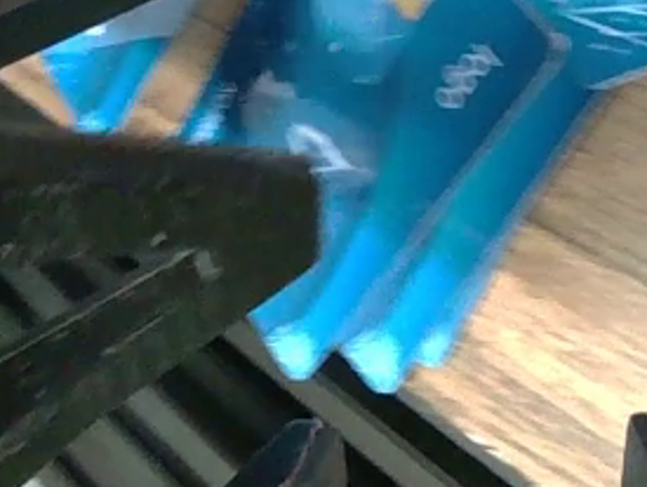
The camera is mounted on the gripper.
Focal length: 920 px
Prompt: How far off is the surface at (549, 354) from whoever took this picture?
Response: approximately 5.4 inches

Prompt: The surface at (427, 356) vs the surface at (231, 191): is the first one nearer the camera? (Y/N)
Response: N

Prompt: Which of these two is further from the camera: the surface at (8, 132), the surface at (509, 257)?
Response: the surface at (509, 257)

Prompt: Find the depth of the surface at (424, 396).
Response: approximately 6.3 inches

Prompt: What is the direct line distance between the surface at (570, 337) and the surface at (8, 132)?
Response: approximately 3.2 inches

